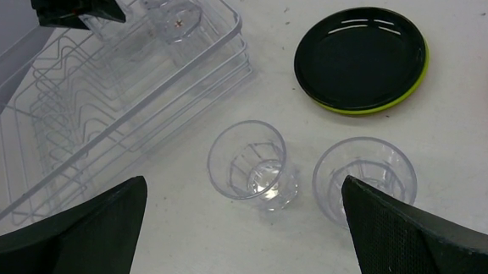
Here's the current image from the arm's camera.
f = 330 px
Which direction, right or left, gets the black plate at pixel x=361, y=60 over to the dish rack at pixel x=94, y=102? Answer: left
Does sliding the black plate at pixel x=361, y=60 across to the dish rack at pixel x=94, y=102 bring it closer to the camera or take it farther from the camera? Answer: farther
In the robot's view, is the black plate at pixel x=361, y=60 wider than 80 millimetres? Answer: yep
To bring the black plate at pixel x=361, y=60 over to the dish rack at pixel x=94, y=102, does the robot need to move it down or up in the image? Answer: down
